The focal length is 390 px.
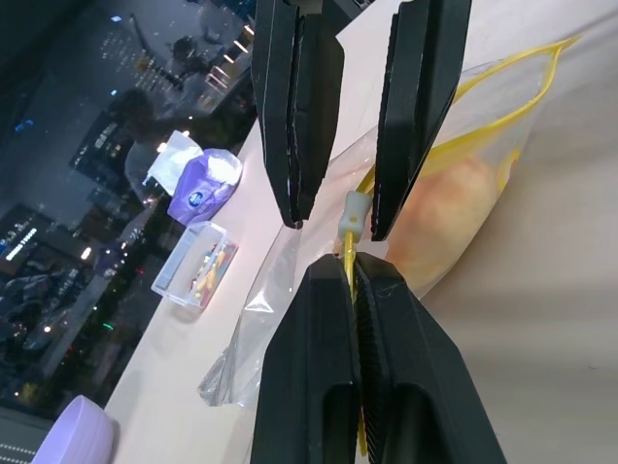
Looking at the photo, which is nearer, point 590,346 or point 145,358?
point 590,346

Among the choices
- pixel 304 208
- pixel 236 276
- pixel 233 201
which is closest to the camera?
pixel 304 208

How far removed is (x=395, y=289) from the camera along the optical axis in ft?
0.245

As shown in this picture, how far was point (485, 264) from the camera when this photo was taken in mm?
183

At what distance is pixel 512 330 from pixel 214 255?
37.5 centimetres

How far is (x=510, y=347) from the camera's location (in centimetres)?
15.4

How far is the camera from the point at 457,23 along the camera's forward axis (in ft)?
0.281

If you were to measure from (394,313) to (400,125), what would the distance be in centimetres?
4.4

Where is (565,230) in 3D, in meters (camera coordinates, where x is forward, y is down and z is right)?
(0.163, -0.001, 0.109)

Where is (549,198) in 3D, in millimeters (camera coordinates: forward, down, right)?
(176, -15, 111)

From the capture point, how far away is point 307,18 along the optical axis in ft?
0.307

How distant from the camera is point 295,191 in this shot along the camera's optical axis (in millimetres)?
100

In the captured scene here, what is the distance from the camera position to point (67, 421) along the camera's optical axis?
460 millimetres

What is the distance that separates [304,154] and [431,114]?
0.032 metres

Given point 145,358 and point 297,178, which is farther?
point 145,358

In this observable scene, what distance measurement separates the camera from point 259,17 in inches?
3.75

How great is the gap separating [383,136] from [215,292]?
0.406 meters

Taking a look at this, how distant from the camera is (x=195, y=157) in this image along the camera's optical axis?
0.644 meters

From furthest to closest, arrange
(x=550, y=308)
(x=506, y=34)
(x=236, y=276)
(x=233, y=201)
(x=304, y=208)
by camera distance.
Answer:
(x=233, y=201)
(x=236, y=276)
(x=506, y=34)
(x=550, y=308)
(x=304, y=208)

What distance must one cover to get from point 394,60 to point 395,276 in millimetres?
49

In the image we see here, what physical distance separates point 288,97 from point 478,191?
0.108 m

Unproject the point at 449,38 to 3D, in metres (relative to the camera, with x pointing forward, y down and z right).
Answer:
(0.086, -0.043, 0.031)
